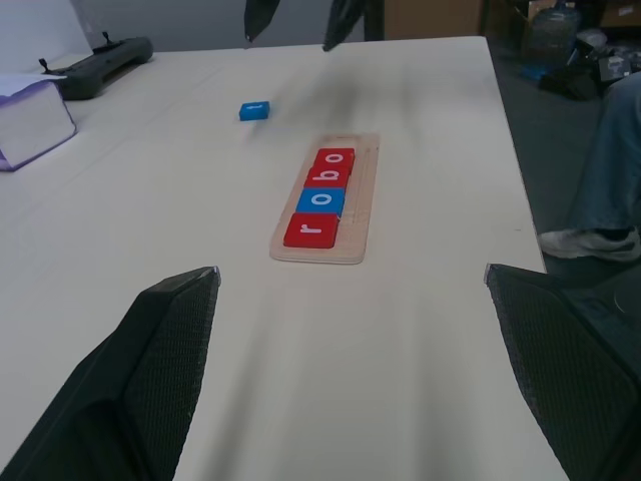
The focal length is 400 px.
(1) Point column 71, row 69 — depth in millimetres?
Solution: around 568 mm
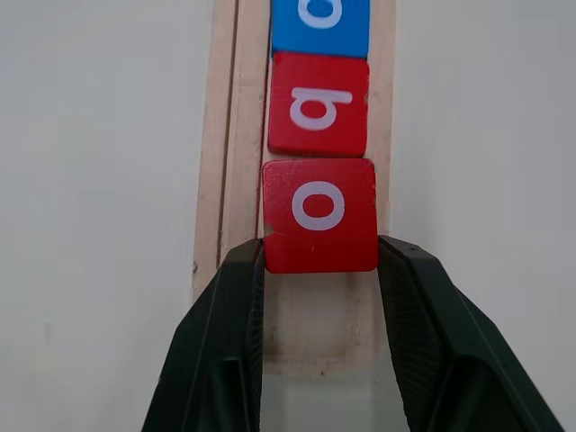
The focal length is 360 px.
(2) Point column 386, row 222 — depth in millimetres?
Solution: around 119 mm
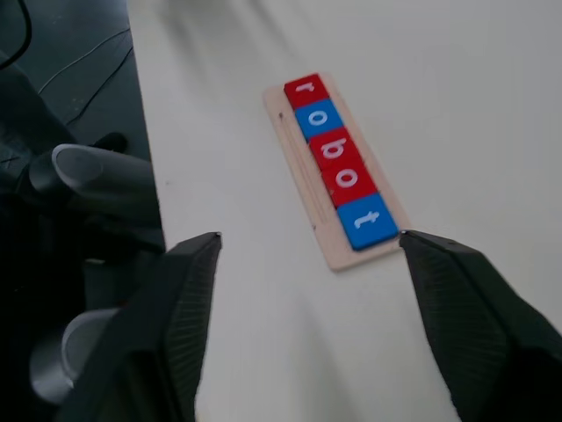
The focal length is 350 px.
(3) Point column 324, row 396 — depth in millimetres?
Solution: around 199 mm
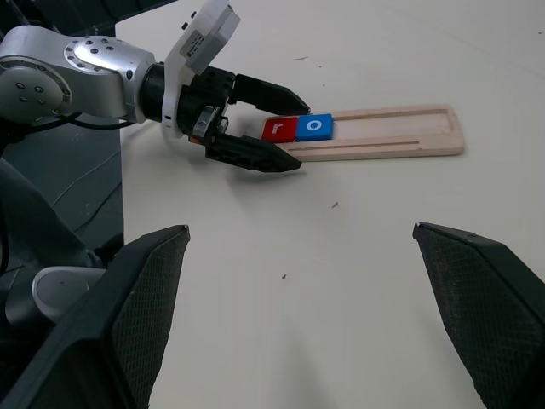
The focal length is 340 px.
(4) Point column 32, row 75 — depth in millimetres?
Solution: around 258 mm
